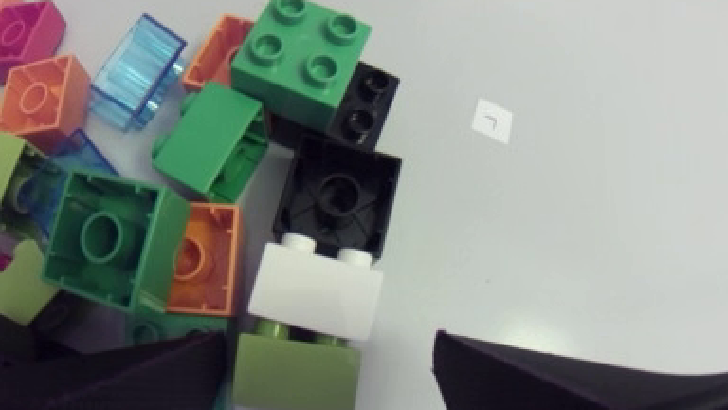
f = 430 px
Pixel (592, 319) sits 14.8 cm from the camera.
The z-distance from the camera to pixel (545, 346) is 14.3 cm.
In camera coordinates, pixel (376, 86) has a depth of 14.1 cm.
Between pixel (545, 346) and pixel (145, 128), the distance is 16.8 cm.
Along the camera's viewing axis, pixel (245, 297) is 13.4 cm out.
